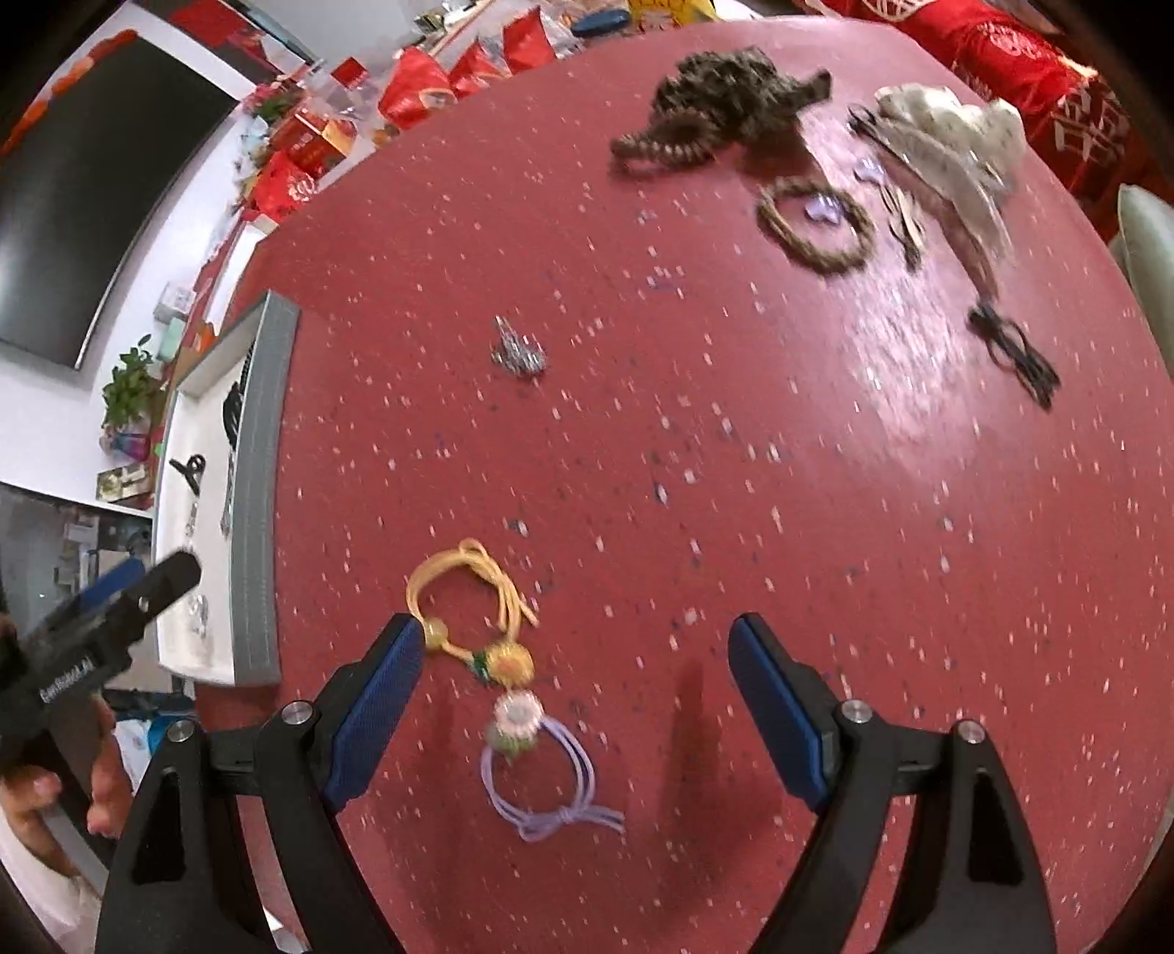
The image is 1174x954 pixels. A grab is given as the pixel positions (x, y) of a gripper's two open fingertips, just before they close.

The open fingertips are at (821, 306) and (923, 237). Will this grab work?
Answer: No

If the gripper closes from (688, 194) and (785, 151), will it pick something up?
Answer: No

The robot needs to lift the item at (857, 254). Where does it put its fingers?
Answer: [[756, 250], [860, 187]]

